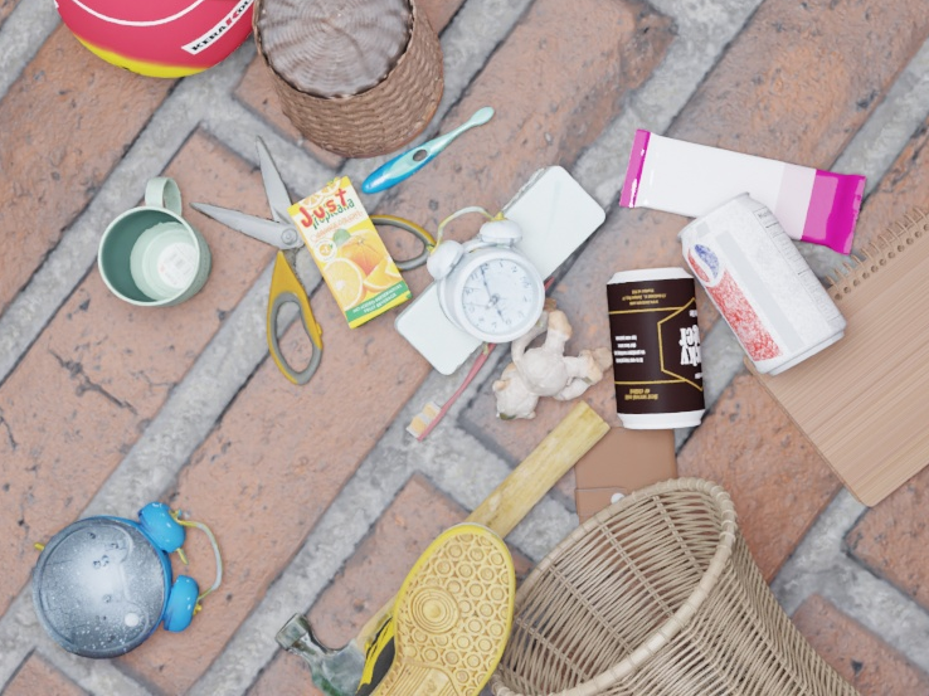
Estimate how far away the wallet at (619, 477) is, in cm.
98.1
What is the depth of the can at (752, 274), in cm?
93.5
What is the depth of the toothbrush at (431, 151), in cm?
101.9
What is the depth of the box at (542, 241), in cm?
98.7
